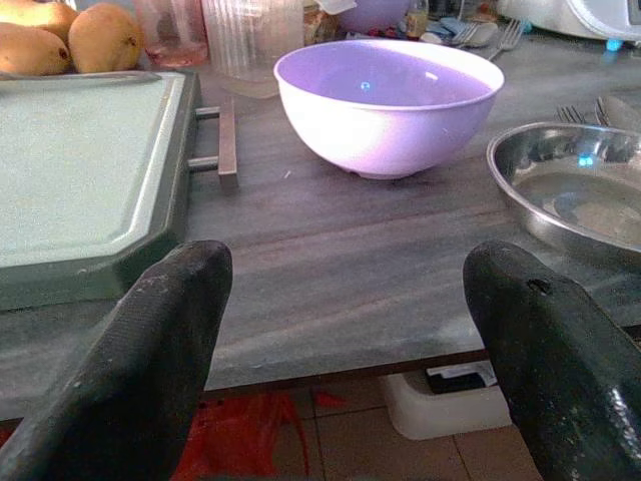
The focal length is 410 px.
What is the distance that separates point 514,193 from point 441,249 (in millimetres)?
48

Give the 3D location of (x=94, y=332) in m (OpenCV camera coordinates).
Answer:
(-0.036, 0.015, 0.063)

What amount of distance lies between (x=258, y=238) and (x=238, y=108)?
192mm

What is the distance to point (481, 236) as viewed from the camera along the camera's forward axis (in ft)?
0.736

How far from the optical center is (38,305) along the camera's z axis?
0.179 metres

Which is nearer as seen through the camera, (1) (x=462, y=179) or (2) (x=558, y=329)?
(2) (x=558, y=329)

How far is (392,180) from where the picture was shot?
26.9 centimetres

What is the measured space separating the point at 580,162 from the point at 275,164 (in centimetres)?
20.6

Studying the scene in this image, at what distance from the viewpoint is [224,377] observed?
16.6 cm

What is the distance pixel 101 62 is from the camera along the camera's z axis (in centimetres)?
40.1

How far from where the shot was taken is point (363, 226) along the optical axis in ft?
0.761

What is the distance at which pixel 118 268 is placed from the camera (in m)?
0.176

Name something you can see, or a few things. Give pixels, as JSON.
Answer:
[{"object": "purple bowl", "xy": [386, 100]}]

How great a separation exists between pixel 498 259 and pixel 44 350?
17.6cm

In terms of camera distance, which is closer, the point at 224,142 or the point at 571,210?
the point at 571,210

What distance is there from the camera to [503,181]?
220 mm

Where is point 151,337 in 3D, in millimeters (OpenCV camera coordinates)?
(-26, 15, 61)

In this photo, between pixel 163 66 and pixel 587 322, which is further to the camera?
pixel 163 66
